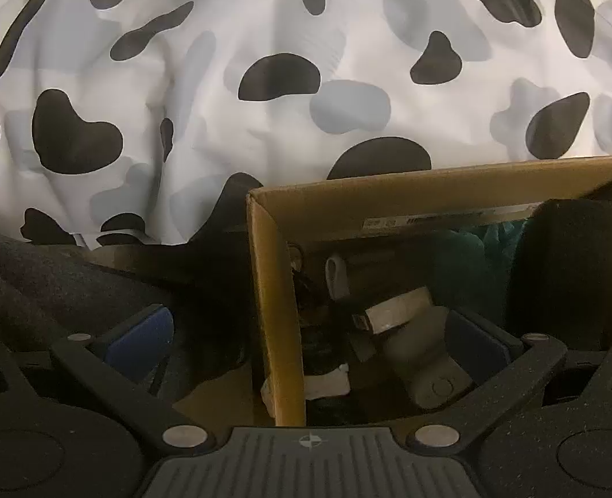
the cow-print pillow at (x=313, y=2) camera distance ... 242mm
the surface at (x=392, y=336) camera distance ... 280mm
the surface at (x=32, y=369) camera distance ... 80mm
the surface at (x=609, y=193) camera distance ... 247mm
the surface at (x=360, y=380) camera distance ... 312mm
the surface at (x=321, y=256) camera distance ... 336mm
